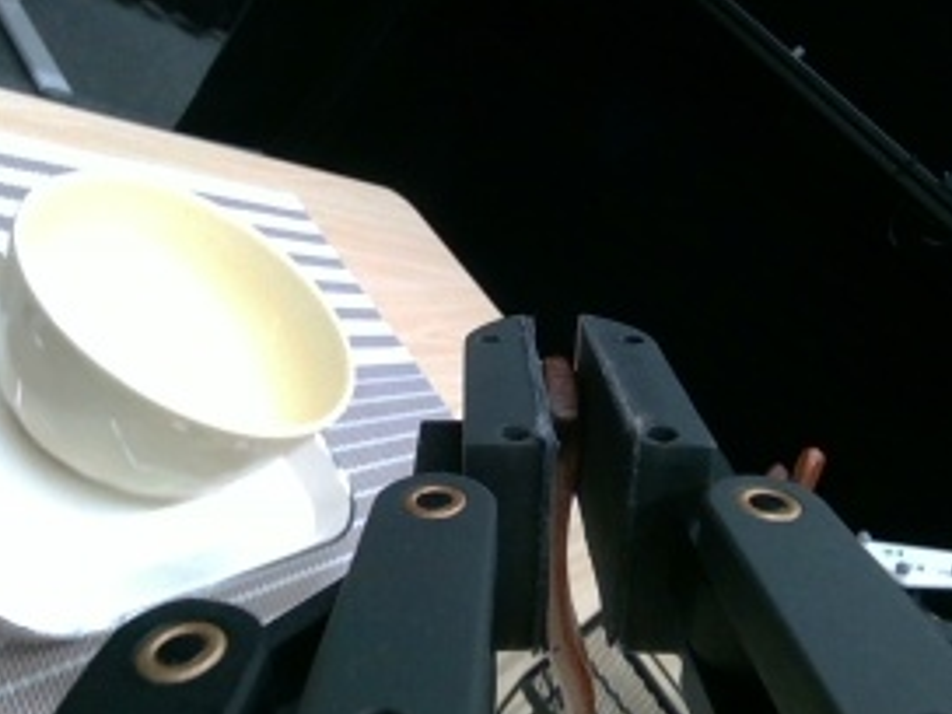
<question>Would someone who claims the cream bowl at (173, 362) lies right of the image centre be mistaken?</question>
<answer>yes</answer>
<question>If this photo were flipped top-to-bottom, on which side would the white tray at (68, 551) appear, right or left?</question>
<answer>left</answer>
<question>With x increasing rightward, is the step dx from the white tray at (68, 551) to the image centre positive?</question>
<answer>yes</answer>
